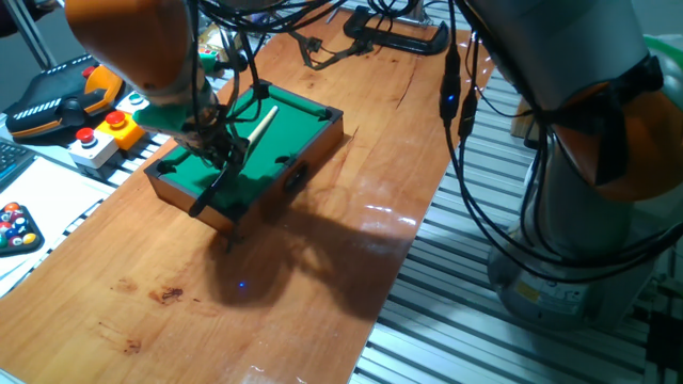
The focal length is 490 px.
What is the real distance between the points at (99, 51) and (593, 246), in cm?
66.2
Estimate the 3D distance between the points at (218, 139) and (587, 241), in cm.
57.1
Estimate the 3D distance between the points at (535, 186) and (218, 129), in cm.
49.4
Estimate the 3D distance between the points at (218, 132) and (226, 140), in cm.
3.4
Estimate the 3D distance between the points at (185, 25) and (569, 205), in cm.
55.1
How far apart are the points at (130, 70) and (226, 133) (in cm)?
23.8
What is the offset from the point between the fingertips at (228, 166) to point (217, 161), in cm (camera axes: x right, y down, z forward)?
-1.9, -0.9, -1.2
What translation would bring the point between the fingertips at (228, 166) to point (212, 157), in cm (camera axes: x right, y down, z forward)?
-2.3, -1.6, -3.0
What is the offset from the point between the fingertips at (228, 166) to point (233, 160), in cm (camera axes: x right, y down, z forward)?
2.0, -0.9, -5.2
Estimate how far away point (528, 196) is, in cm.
71.4
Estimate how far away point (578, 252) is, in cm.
65.8
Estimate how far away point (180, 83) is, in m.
0.65
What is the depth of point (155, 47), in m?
0.57
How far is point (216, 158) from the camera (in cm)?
91.5
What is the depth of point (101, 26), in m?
0.54
